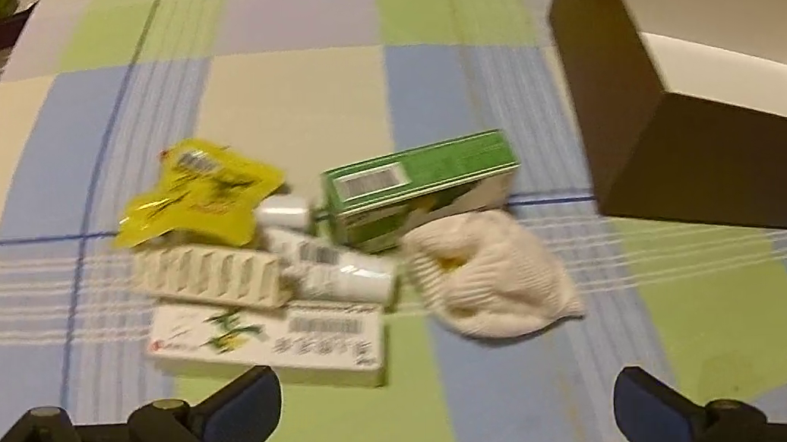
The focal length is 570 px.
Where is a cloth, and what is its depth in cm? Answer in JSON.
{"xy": [485, 276], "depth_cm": 30.3}
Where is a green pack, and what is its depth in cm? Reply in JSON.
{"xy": [375, 201], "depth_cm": 31.2}
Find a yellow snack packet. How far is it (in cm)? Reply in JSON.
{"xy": [206, 194], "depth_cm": 30.1}
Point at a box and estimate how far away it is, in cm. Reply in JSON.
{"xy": [775, 84], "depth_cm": 54.9}
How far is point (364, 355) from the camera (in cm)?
28.8
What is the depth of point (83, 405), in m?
0.264
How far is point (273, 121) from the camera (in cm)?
40.2
